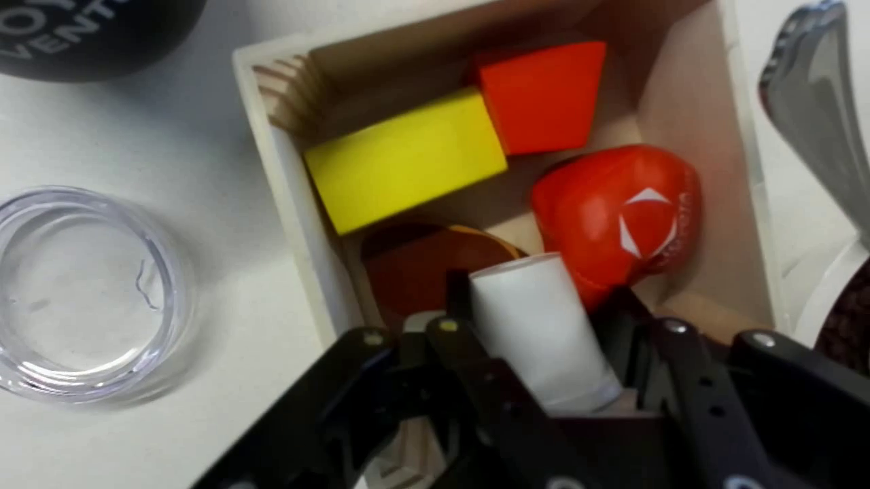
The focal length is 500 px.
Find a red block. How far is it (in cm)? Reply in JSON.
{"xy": [544, 99], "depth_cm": 16.0}
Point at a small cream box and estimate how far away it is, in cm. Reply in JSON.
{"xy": [707, 142], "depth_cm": 16.3}
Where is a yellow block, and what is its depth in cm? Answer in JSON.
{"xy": [408, 159], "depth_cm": 16.1}
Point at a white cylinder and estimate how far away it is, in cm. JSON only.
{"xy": [537, 327], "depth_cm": 14.5}
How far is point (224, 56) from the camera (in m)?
0.18
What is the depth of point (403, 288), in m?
0.19
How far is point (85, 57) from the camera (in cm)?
13.0
